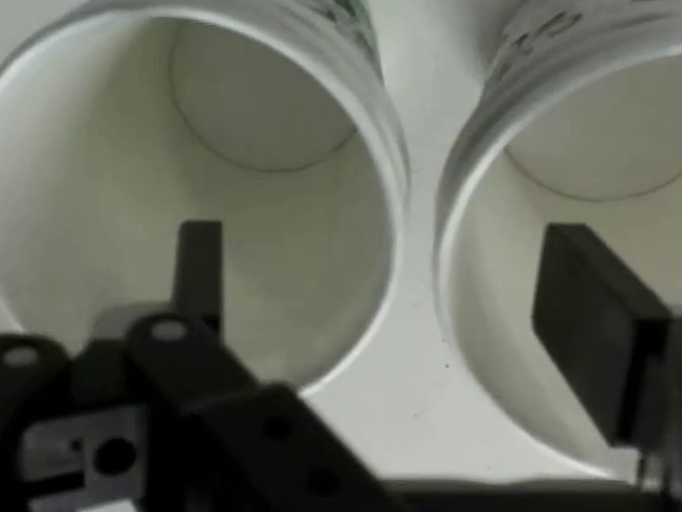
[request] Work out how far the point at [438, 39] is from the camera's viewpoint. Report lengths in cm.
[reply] around 29.2cm
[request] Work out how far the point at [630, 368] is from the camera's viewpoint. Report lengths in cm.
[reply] around 14.0cm
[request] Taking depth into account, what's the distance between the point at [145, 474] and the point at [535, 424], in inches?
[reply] around 3.8in
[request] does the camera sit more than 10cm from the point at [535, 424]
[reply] yes
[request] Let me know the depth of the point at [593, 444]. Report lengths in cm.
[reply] around 19.1cm
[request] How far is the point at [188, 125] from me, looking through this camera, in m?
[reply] around 0.305m
